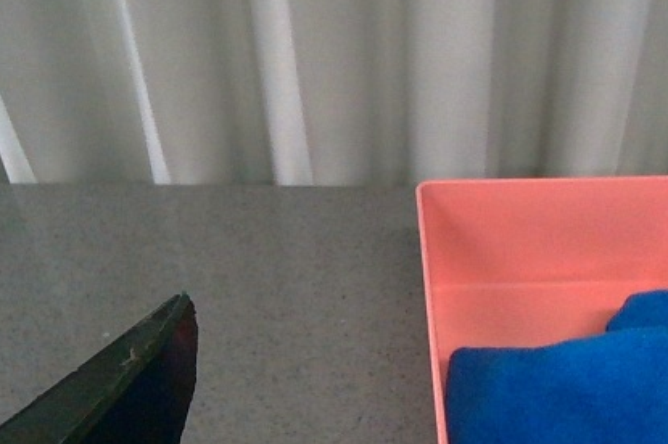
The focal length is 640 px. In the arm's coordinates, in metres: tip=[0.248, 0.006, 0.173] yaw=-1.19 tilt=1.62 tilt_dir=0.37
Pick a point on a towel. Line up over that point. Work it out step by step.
Towel: at (607, 439)
Spot straight below the gripper: below the image
Gap right in the image ≈ 0.101 m
Gap up in the image ≈ 0.170 m
Image right, in the arm's axes = (cos(yaw), sin(yaw)) = (cos(-1.19), sin(-1.19)) = (0.372, -0.928)
Image up, in the arm's axes = (-sin(yaw), cos(yaw)) = (0.928, 0.372)
Move = gap right × image right + gap up × image up = 0.101 × (0.372, -0.928) + 0.170 × (0.928, 0.372) = (0.195, -0.030) m
Target = tip + move = (0.248, 0.006) + (0.195, -0.030) = (0.443, -0.024) m
Length of the move = √(0.195² + (-0.030)²) = 0.197 m
Lined up to begin with (within 0.02 m)? 0.197 ≥ 0.02, so no
